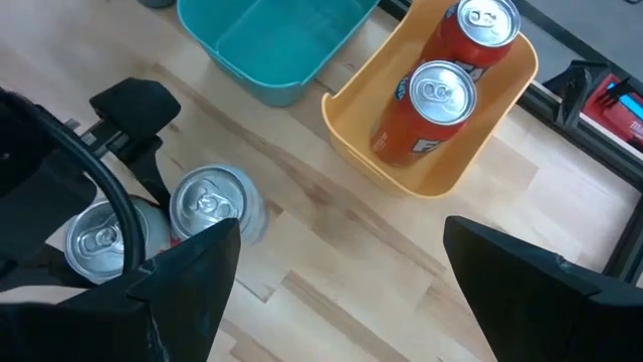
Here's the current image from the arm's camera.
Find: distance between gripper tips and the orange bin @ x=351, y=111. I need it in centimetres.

28.5

